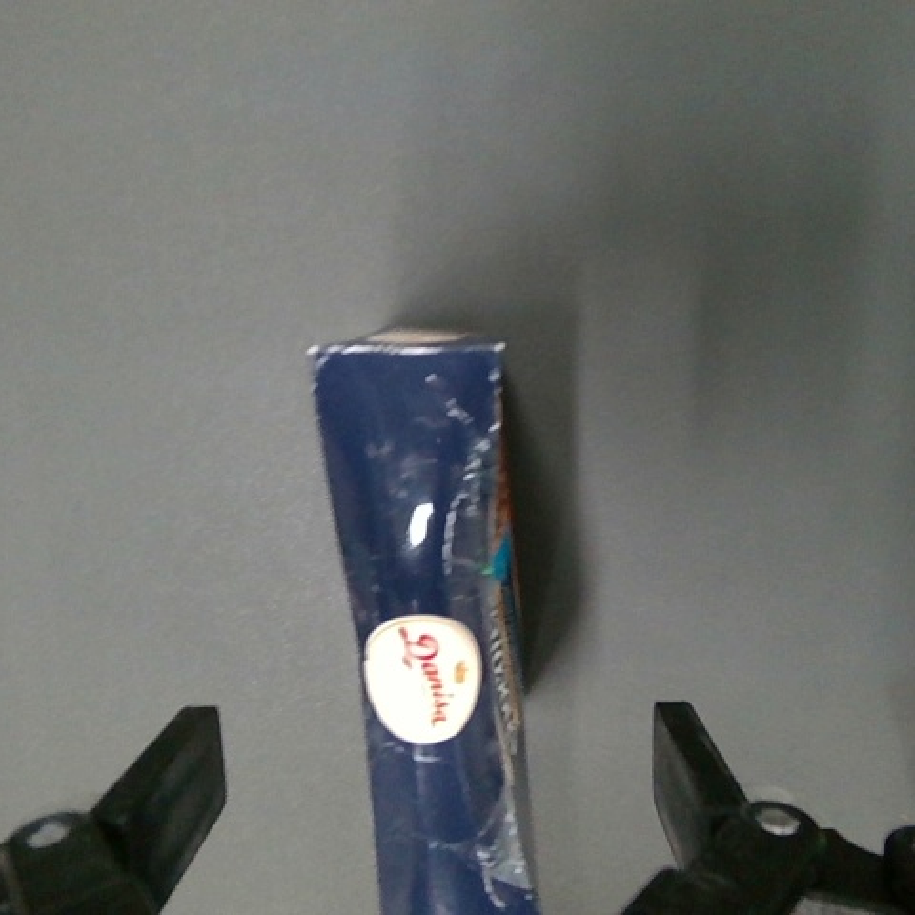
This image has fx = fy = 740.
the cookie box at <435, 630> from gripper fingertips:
28mm.
